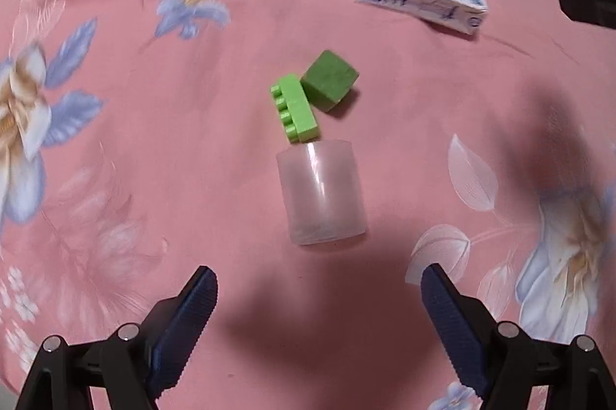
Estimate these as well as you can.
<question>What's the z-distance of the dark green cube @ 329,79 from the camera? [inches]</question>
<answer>roughly 7.4 in</answer>
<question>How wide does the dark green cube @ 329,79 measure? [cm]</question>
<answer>roughly 3.1 cm</answer>
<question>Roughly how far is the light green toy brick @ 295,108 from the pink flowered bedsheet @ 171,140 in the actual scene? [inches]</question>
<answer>roughly 3.5 in</answer>
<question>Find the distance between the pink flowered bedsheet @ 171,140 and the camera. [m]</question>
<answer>roughly 0.186 m</answer>
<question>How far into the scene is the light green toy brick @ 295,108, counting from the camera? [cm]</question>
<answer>roughly 19.0 cm</answer>
